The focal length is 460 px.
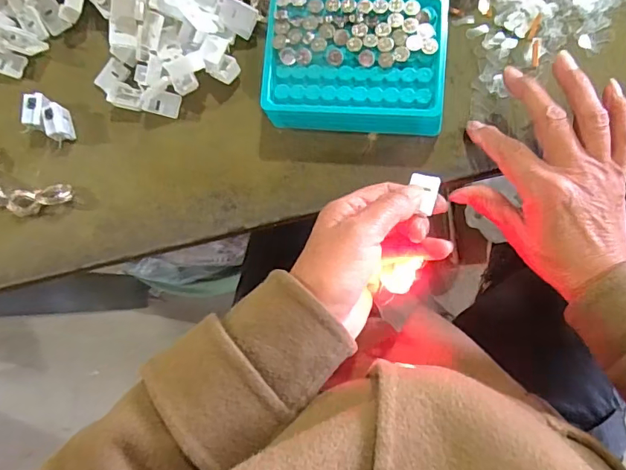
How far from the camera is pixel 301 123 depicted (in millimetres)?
353

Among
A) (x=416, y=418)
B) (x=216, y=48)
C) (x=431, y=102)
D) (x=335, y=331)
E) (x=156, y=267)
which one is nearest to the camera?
(x=416, y=418)

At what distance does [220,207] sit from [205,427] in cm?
17.5

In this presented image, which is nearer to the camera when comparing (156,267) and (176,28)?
(176,28)

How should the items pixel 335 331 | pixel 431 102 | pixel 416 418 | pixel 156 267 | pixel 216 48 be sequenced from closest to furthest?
1. pixel 416 418
2. pixel 335 331
3. pixel 431 102
4. pixel 216 48
5. pixel 156 267

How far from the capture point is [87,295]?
90.5 cm

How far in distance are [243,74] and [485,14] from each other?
19.7 centimetres

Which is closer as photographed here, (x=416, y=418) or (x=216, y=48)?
(x=416, y=418)

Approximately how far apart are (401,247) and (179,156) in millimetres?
190

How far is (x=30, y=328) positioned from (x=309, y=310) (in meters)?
1.123

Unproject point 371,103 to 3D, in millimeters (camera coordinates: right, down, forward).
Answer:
(43, -94, 334)

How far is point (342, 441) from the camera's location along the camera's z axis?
191 millimetres

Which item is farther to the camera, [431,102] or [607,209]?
[431,102]

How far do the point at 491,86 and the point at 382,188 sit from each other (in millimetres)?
122

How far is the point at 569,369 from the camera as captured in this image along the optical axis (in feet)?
1.290

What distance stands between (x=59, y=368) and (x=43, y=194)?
3.085 feet

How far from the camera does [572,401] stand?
0.385 meters

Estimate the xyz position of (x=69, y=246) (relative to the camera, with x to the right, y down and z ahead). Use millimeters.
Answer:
(-189, 10, 391)

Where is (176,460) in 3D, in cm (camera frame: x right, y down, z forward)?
(-6.9, 11.6, 24.6)

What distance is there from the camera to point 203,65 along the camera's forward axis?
1.188ft

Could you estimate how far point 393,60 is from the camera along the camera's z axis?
32.8 centimetres

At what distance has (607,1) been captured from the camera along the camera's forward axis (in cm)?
33.5

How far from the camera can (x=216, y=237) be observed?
376mm
